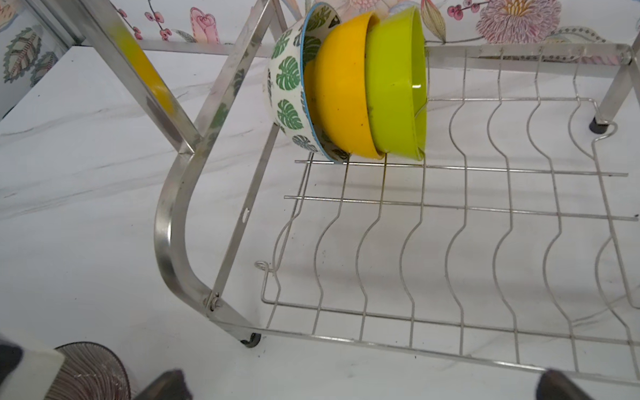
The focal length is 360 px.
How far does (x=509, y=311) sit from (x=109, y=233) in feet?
1.32

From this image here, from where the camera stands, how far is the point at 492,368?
0.26m

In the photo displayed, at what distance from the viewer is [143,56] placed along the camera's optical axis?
18.8cm

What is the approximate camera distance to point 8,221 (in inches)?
17.97

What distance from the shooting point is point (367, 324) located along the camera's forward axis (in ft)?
0.99

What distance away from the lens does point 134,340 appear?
342 mm

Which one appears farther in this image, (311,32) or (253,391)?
(253,391)

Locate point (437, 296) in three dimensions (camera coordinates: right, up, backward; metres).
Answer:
(0.100, -0.076, -0.297)

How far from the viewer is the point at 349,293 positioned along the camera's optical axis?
1.039 feet

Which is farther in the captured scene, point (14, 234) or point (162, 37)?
point (162, 37)

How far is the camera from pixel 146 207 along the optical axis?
0.42 metres

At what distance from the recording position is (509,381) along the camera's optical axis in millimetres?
255

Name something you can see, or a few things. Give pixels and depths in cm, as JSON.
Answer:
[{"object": "lime bowl", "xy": [395, 81], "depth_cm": 23.8}, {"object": "orange bowl", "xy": [342, 87], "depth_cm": 24.9}, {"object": "leaf-print bowl", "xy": [292, 87], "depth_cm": 25.3}]

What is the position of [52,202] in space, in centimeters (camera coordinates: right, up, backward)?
(-31.0, -0.2, -45.7)

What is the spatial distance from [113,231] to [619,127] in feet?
1.77

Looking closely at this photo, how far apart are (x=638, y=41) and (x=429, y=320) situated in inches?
10.72

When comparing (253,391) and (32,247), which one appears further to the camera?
(32,247)

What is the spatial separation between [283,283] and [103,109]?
381 millimetres
